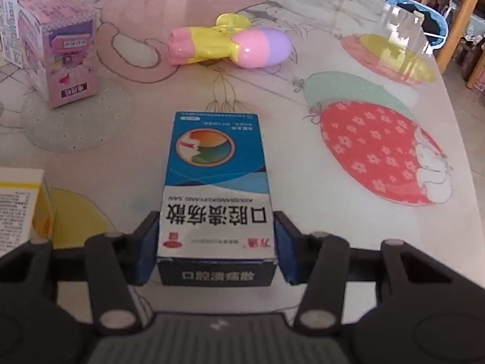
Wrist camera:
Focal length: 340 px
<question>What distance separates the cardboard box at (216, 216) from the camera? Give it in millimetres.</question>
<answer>approximately 125 mm</answer>
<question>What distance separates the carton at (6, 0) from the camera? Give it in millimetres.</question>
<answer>approximately 220 mm</answer>
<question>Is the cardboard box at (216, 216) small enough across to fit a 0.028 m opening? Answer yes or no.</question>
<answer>no</answer>
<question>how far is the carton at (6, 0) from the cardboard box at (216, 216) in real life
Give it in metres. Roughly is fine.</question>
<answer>approximately 0.24 m</answer>
